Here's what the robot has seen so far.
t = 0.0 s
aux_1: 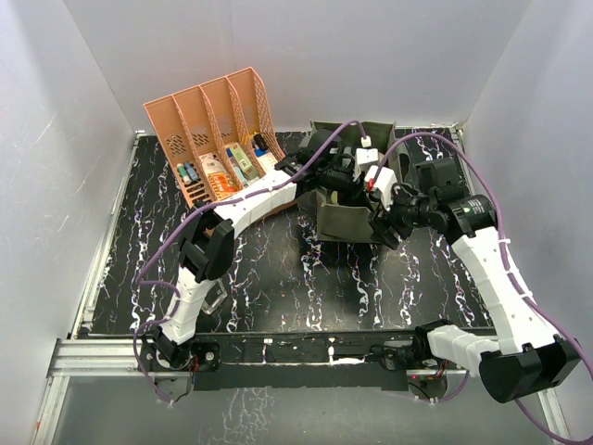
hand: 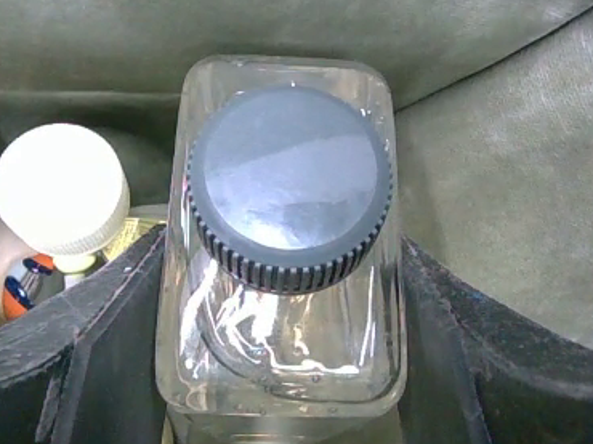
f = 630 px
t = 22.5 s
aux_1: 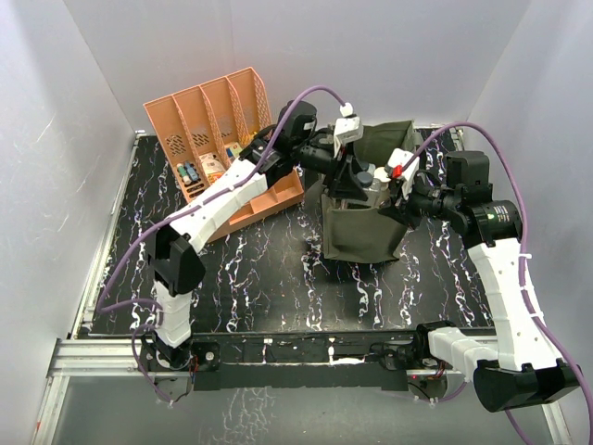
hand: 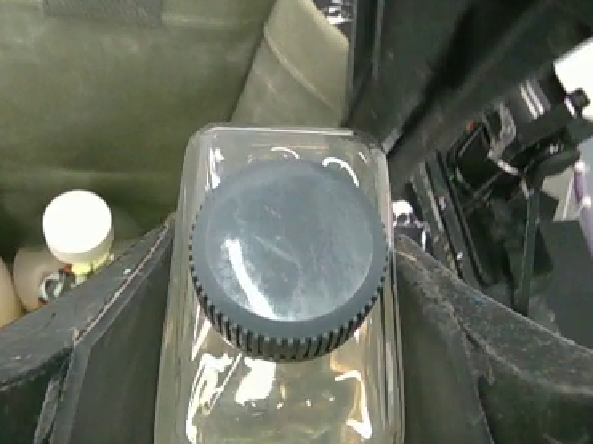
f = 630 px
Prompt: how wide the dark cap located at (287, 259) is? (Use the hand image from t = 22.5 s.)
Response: Around 3.4 centimeters across.

